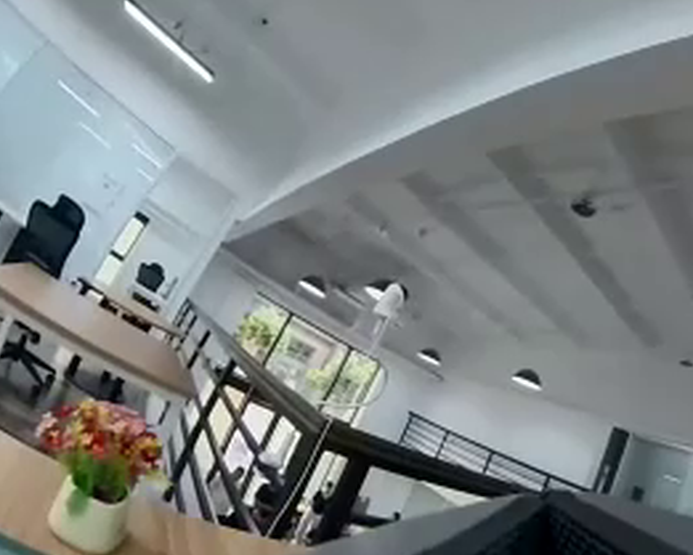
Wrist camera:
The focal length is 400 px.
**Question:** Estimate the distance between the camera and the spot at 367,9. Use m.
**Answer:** 3.24 meters

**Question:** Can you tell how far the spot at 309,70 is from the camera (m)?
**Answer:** 4.49 meters

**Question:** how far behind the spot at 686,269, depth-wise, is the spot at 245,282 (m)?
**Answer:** 5.21 meters

